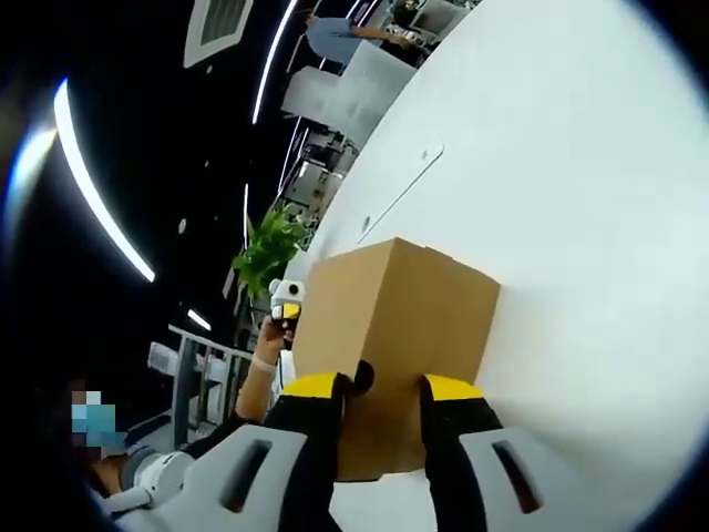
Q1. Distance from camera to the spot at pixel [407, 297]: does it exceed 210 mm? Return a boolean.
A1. false

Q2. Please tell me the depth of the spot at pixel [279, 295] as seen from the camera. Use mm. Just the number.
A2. 464

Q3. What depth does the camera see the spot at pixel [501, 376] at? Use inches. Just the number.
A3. 4.9

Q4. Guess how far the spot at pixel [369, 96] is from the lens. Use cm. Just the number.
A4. 79.9

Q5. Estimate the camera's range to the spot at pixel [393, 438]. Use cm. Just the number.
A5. 10.7

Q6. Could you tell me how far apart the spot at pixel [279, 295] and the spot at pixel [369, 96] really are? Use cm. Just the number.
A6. 88.6

